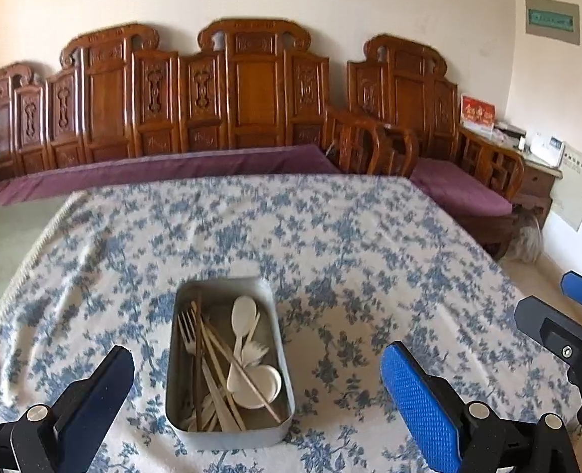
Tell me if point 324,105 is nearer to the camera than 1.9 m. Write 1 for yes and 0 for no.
1
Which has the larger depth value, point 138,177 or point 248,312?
Point 138,177
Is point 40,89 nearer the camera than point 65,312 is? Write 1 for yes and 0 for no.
0
